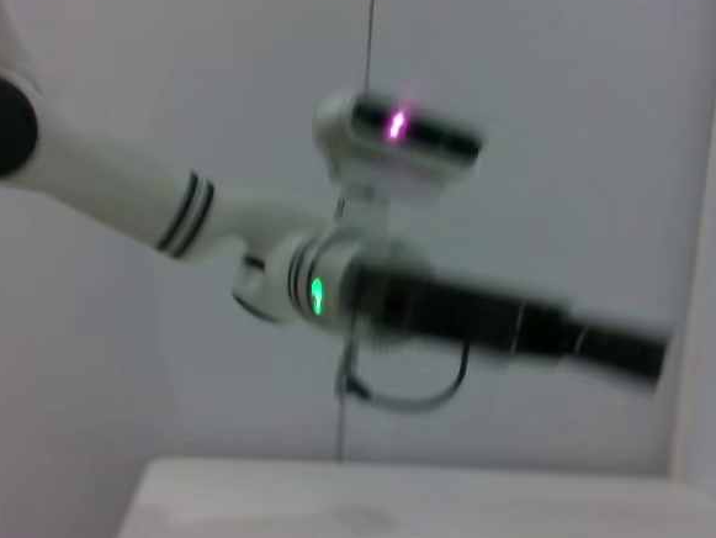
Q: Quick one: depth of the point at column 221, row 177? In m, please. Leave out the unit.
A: 0.700
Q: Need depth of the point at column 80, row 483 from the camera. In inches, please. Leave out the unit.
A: 28.5
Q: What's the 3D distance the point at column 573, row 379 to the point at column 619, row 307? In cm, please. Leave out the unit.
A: 9.2
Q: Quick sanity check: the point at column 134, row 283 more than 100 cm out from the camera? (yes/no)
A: No
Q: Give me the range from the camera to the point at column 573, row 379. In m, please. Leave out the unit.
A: 0.808
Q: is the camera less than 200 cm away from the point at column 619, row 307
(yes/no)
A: Yes
